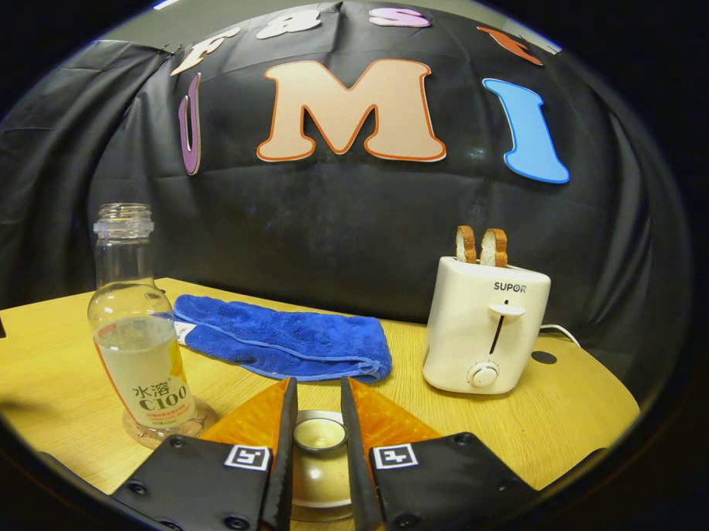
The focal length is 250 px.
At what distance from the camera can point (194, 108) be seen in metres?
0.36

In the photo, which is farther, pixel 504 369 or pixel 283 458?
pixel 504 369

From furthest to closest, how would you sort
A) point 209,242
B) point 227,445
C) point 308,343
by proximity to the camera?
point 209,242, point 308,343, point 227,445

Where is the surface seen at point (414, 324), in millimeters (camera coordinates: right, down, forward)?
(131, 143, 508)

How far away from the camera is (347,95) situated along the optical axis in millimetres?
407

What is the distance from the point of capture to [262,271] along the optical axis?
1.803ft

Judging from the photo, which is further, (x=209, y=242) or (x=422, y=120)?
(x=209, y=242)

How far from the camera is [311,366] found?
276mm

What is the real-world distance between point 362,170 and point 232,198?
307mm

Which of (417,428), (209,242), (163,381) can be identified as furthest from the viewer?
(209,242)

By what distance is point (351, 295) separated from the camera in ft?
1.72

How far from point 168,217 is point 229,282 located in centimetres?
31.7

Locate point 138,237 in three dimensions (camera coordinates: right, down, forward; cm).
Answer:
(-12.7, -2.1, 10.5)

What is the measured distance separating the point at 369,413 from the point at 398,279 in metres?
0.40

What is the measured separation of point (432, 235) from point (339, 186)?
208 mm

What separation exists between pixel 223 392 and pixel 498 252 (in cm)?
39.4

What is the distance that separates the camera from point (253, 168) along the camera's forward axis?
0.48 meters

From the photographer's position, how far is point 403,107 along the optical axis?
1.309 ft

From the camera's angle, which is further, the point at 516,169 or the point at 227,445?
the point at 516,169

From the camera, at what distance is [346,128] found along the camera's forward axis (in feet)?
1.40

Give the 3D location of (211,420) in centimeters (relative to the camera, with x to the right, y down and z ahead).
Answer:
(-12.5, 16.1, 15.3)

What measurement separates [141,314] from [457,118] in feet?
1.90

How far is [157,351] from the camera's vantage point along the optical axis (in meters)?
0.11
